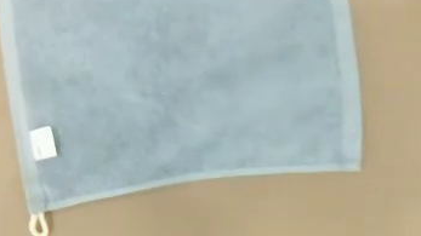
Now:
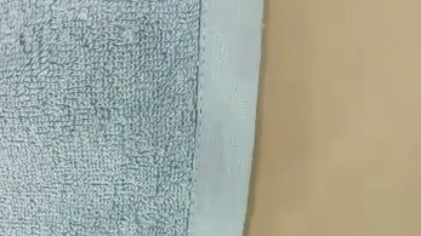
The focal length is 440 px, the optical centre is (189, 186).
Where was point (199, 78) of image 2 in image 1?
[337, 58]
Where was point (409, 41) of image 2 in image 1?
[404, 35]
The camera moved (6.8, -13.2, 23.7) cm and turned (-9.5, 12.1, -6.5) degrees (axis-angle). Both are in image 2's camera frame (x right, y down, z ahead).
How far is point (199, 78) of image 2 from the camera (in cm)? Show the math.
Match in image 1: (337, 58)
Lens distortion: too large to triangulate
Estimated depth ≈ 12.8 cm
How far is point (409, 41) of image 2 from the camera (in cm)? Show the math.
Match in image 1: (404, 35)
Lens distortion: too large to triangulate
Estimated depth ≈ 12.1 cm
